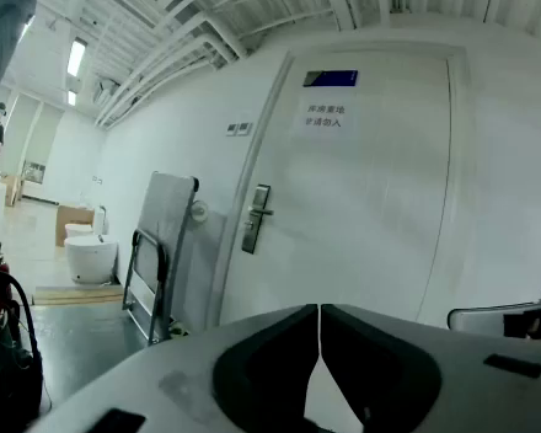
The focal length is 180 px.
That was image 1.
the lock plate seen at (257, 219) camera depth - 87.8cm
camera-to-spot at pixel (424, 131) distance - 54.1cm
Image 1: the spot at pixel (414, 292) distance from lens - 50.6cm
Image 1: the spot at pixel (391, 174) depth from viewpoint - 59.9cm
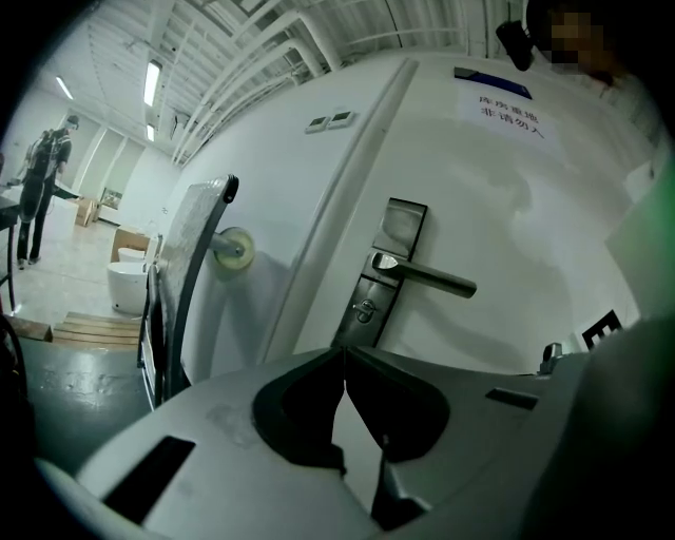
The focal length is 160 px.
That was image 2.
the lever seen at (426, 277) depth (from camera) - 17.0cm
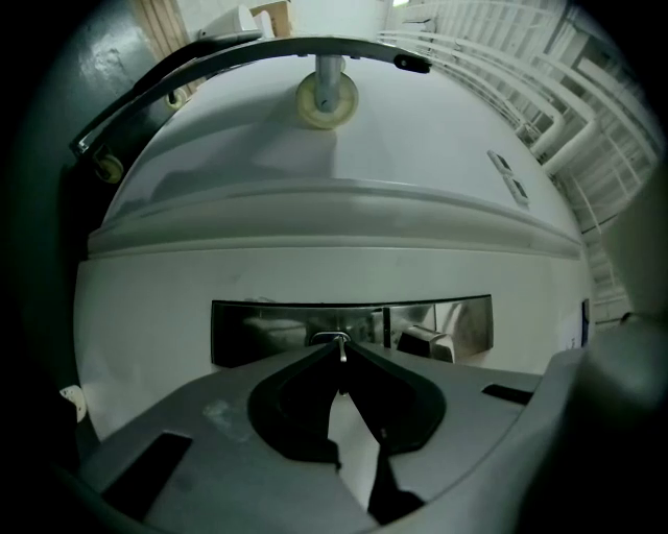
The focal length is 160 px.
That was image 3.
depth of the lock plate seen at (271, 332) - 12.8cm
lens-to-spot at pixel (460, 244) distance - 17.8cm
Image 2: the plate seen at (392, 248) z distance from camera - 24.6cm
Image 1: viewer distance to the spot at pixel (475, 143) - 42.4cm
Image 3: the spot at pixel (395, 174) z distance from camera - 22.8cm
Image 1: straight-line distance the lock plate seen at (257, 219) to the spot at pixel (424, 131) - 82.9cm
